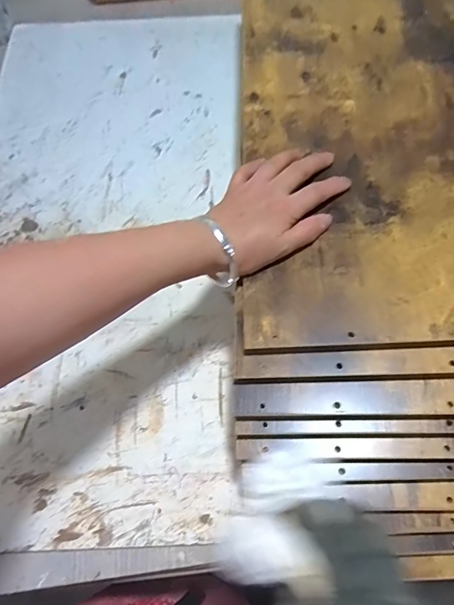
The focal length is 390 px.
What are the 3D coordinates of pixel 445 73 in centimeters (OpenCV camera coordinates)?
(24.5, -24.4, 46.3)

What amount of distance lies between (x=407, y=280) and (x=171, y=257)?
0.663 feet

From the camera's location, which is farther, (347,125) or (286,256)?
(347,125)

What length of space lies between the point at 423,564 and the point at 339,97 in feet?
1.60

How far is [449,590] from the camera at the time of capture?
99.1 centimetres

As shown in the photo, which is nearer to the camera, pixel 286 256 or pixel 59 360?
pixel 286 256

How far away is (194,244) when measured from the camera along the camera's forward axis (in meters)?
0.32

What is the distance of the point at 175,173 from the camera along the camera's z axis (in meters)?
0.62

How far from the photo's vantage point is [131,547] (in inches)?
14.64

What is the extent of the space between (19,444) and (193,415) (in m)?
0.20

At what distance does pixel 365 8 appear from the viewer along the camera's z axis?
53.3 centimetres

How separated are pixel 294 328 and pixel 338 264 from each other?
0.08 metres

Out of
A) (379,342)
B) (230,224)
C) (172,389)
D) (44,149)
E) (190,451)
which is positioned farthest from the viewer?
(44,149)

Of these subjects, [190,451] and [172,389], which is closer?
[190,451]

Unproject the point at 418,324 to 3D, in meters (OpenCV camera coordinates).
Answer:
(0.162, 0.020, 0.315)

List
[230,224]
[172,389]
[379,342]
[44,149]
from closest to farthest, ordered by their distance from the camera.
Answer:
[379,342] → [230,224] → [172,389] → [44,149]

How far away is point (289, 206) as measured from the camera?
37.2 centimetres

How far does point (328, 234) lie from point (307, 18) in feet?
1.04

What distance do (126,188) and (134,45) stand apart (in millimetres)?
289

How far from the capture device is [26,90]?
2.413ft

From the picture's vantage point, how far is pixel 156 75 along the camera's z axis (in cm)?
73.3

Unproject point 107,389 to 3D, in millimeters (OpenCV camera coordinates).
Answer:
(-134, 106, 465)

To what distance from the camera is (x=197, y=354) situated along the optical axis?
1.549 ft
